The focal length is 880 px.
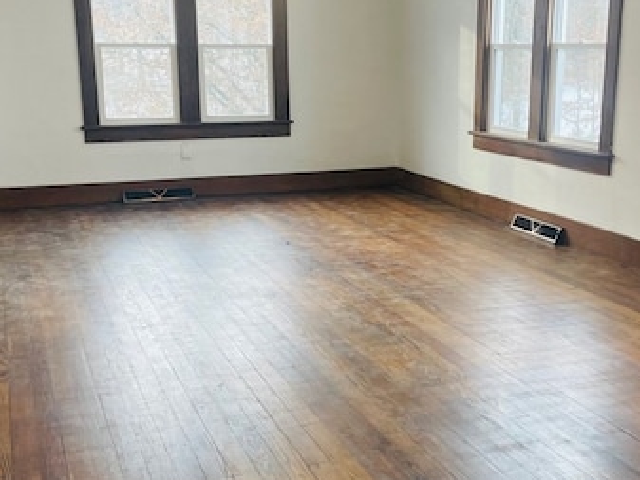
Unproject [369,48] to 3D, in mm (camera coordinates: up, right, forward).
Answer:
(1910, 498, 8826)

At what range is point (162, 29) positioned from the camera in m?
8.13

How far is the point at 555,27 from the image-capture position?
21.0ft

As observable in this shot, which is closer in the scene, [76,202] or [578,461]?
[578,461]

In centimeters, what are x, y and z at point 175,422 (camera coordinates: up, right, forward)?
(-71, -56, 344)

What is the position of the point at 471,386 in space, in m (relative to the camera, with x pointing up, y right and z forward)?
(-0.63, 0.65, 3.73)

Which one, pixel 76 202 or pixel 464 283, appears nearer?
pixel 464 283

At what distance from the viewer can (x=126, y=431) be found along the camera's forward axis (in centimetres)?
335

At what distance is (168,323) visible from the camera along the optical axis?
184 inches

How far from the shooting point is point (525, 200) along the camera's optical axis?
6.89 metres

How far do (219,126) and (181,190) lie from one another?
2.32 ft

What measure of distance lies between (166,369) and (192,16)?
490 centimetres

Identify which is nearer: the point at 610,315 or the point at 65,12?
the point at 610,315

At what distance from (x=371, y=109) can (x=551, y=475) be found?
640cm

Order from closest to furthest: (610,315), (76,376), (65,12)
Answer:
(76,376)
(610,315)
(65,12)

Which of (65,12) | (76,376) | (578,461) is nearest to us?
(578,461)

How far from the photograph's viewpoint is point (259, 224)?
23.7 ft

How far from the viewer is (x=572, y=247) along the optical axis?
20.6 ft

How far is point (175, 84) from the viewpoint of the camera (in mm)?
8249

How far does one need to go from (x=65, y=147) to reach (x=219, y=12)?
1866 mm

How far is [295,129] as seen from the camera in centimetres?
872

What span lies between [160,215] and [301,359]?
3.88m

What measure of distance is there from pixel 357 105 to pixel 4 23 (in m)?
3.30
